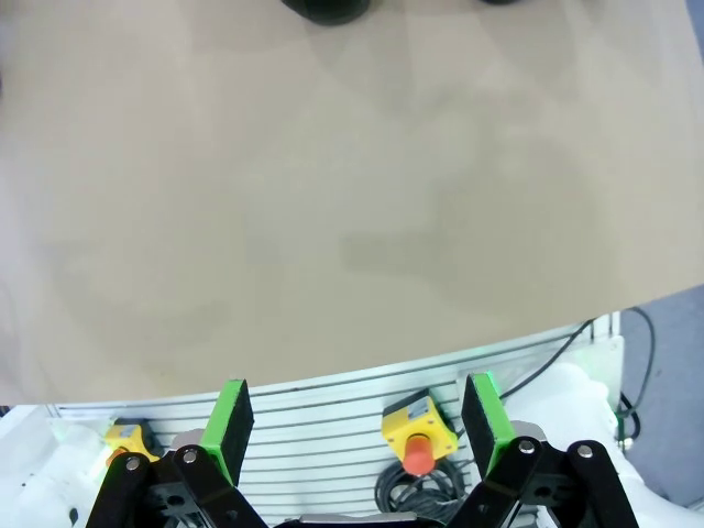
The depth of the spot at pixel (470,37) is 26 centimeters.
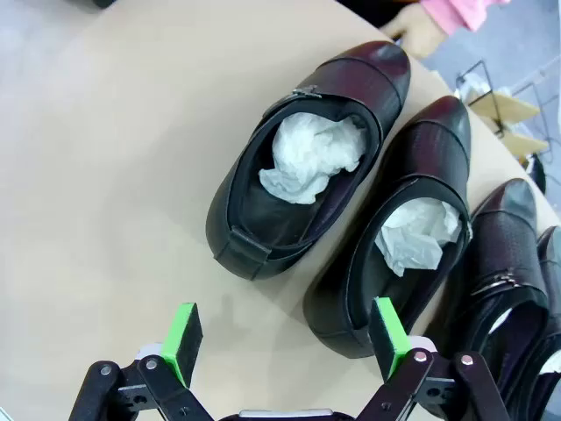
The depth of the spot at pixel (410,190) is 19 centimeters.
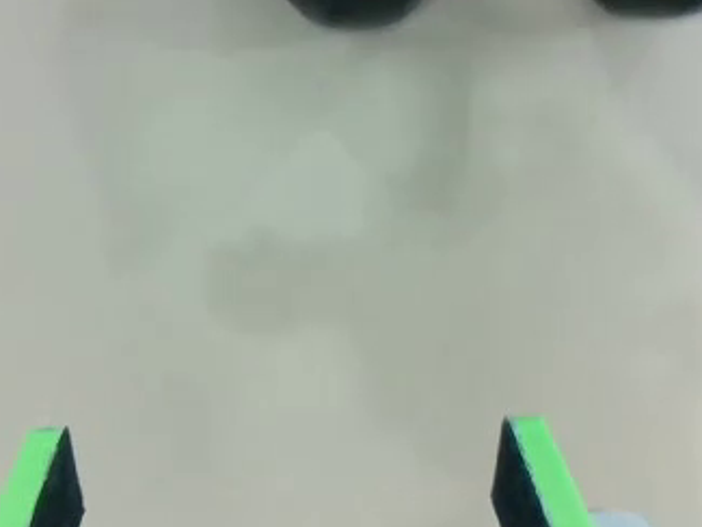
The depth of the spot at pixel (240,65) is 32 centimeters.
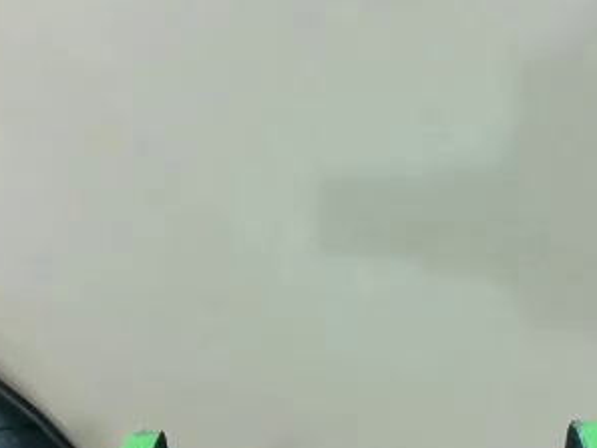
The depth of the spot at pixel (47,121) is 30 centimeters.
